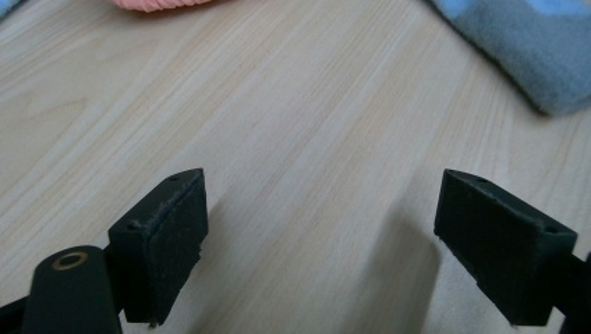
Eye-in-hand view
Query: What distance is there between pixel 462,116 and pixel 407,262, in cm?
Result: Approximately 7.1 centimeters.
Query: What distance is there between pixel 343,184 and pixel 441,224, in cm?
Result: Approximately 3.7 centimeters.
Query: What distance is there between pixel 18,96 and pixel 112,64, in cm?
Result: Approximately 3.9 centimeters.
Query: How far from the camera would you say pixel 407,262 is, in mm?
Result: Approximately 104 millimeters.
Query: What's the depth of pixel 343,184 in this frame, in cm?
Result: Approximately 11.6 centimeters.
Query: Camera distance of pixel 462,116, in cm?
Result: Approximately 13.2 centimeters.
